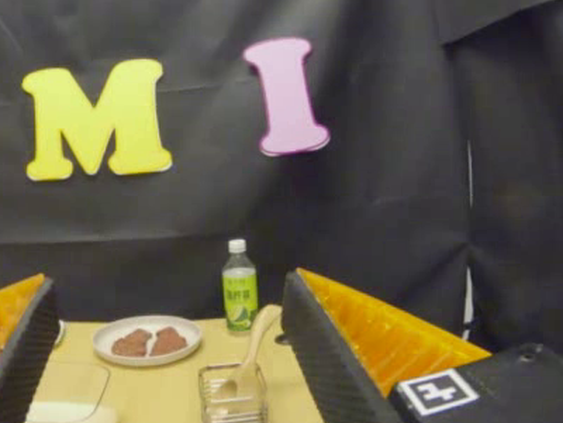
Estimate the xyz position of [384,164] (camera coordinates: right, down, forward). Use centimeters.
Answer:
(24.4, -11.2, 103.9)

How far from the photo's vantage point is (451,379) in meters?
0.091

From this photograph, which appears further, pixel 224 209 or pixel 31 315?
pixel 224 209

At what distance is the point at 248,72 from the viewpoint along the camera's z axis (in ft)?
3.134

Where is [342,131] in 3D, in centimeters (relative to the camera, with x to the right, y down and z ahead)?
(14.3, -19.7, 101.4)

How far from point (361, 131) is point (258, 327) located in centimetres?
64.7

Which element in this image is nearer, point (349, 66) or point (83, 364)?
point (83, 364)

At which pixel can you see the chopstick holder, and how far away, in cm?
(231, 419), 45.5 cm

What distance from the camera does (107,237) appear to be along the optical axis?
959 millimetres

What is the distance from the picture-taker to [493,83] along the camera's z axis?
88.3cm

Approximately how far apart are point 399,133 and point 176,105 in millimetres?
522

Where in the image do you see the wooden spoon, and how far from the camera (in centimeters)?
(248,365), 49.8 centimeters

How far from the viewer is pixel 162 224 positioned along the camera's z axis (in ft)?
3.208

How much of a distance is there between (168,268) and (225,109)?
0.425 m

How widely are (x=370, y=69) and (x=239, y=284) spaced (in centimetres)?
61.7

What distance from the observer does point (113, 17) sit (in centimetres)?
89.8

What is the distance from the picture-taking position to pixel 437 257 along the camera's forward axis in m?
1.081

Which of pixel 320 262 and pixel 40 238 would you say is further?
pixel 320 262

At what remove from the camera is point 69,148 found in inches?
36.41
